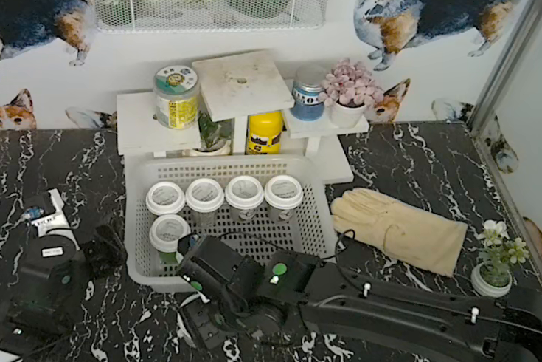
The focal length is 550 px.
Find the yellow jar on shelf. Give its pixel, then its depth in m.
(265, 132), 1.099 m
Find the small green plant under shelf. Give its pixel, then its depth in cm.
(213, 134), 112.4 cm
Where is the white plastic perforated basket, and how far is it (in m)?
(313, 228), 0.987 m
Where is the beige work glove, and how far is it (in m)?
(385, 219), 1.077 m
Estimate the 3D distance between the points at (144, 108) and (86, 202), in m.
0.228
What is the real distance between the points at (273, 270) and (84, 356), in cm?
45.3
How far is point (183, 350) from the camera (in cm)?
91.5
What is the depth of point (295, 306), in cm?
55.9
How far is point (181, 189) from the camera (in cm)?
103.1
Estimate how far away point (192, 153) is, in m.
1.076
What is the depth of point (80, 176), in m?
1.161
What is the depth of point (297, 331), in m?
0.582
